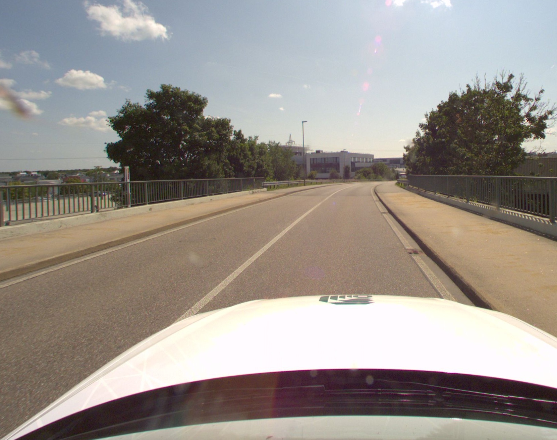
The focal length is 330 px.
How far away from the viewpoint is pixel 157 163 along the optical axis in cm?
2636

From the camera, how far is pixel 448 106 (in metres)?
23.7

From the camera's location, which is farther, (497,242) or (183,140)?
(183,140)

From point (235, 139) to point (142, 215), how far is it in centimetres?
1656

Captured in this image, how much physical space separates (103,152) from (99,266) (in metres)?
20.6

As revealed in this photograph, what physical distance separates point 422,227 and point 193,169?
19680 millimetres

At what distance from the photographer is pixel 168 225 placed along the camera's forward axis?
32.5 ft

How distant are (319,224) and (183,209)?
630cm

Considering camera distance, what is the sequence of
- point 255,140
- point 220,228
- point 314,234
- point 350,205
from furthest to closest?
point 255,140, point 350,205, point 220,228, point 314,234

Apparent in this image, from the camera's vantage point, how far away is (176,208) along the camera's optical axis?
1425cm

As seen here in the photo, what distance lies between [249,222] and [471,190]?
24.6ft

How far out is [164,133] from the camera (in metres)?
24.6

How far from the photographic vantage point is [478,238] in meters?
5.97

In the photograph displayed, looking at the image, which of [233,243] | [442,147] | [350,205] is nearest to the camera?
[233,243]

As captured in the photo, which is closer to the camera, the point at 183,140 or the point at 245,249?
the point at 245,249

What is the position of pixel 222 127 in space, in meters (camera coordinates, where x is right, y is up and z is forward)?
(-4.28, 7.24, 26.24)

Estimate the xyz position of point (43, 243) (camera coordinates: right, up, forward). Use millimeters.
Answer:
(-4708, -388, 7907)

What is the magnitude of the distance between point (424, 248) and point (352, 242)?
5.22 feet

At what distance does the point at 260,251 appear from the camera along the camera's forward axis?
673cm

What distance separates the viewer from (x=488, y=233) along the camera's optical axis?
638cm

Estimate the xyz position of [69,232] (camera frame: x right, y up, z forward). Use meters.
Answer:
(-4.93, -0.21, 9.16)

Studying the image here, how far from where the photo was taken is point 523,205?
689cm
